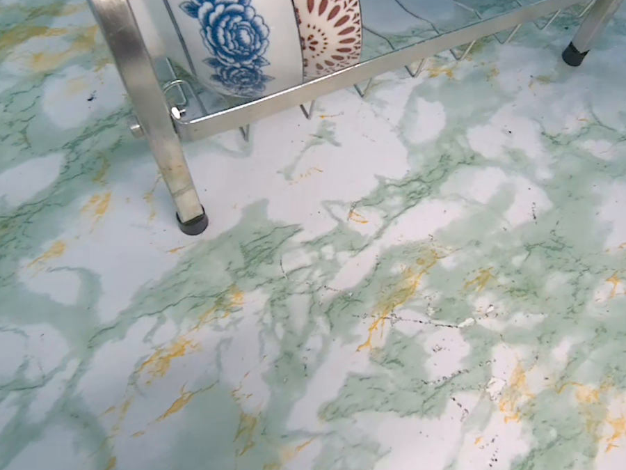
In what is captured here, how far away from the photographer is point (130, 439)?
22.5 cm

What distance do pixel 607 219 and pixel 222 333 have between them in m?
0.258

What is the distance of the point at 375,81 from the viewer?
0.336 m

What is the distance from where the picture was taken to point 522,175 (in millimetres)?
311

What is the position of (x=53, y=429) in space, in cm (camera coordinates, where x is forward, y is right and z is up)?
(22.5, -12.0, -8.6)

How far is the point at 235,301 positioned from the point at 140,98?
0.366 feet

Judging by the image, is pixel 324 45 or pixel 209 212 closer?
pixel 324 45

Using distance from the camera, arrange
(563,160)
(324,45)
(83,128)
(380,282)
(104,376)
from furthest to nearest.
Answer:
(563,160)
(83,128)
(380,282)
(104,376)
(324,45)

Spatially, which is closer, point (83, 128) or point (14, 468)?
point (14, 468)

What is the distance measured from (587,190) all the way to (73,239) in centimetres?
32.4

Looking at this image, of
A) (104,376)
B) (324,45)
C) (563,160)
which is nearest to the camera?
(324,45)

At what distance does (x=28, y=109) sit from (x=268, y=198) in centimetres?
15.3

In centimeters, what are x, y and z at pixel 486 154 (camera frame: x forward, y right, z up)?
(31.6, 12.1, 5.1)

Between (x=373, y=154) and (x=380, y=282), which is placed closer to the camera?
(x=380, y=282)

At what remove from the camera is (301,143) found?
0.307 meters

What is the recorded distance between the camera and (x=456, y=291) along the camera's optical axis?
27.1 cm

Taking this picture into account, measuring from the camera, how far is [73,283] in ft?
0.837

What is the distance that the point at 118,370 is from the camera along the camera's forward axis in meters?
0.238

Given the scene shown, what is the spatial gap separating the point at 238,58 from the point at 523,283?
0.202 meters

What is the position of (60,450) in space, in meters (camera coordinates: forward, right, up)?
(0.221, -0.115, -0.094)

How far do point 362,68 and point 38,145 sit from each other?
0.646ft

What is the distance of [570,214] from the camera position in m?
0.301

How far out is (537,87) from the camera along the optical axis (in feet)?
1.136
